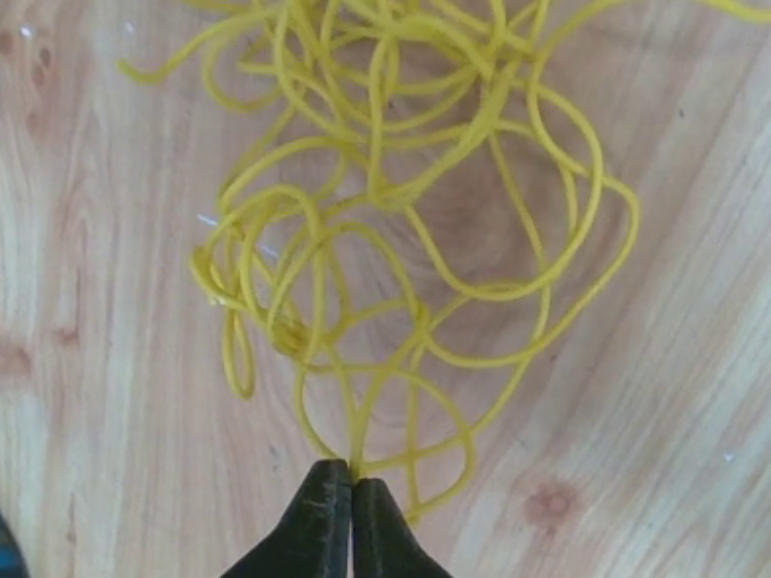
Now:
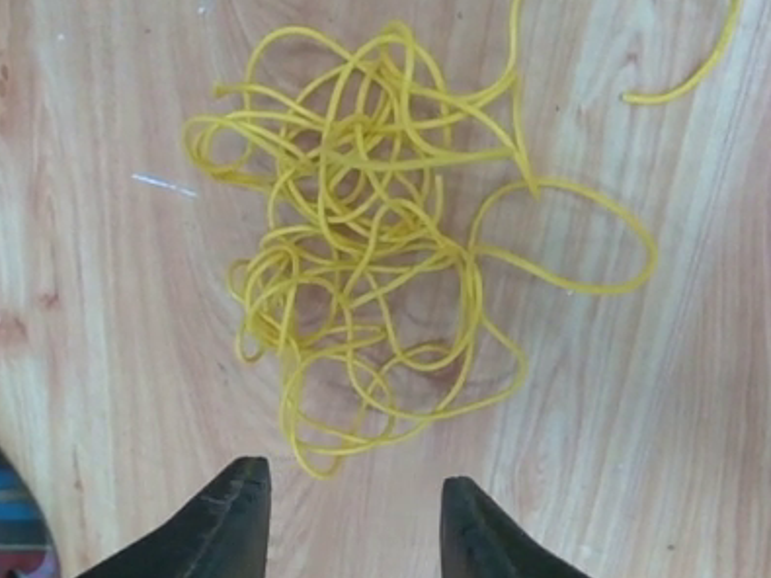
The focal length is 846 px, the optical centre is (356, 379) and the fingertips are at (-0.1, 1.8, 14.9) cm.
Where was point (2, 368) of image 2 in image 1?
out of view
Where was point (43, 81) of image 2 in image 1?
[97, 79]
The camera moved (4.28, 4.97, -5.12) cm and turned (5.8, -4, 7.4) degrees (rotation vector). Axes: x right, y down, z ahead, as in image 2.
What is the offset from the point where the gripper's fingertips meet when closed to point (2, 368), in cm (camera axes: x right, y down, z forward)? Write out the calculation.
Same point in image 1: out of view, so can't triangulate
Depth by eye ≈ 31.6 cm
Right of the camera = (x - centre x) × depth / focal length = (2 - 356) × 31.6 / 846 = -13.2 cm
Down from the camera = (y - centre y) × depth / focal length = (368 - 379) × 31.6 / 846 = -0.4 cm
Offset = (right, down, depth) - fingertips = (-13.2, -0.4, 31.6) - (-0.1, 1.8, 14.9) = (-13.1, -2.2, 16.7) cm
Between the fingers? no
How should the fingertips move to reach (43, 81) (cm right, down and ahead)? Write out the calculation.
Same point in image 1: (97, 79)
Lens distortion: small
Corrected for the turn = (97, 79) rotated by (-5.8, 4, -7.4) degrees = (137, 207)
Disparity in y = 207 - 81 = 126 px
Pixels from centre = 207 - 379 = -172 px
Depth = (focal length × move down - pixels from centre × move ahead) / disparity = (846 × 4.97 - (-172) × (-5.12)) / 126 = (4204.62 - 880.64) / 126 = 3323.98 / 126 = 26.4 cm
Right of the camera ≈ -9.8 cm
Down from the camera ≈ -9.4 cm
Offset = (right, down, depth) - fingertips = (-9.8, -9.4, 26.4) - (-0.1, 1.8, 14.9) = (-9.7, -11.2, 11.5) cm
Between the fingers? no
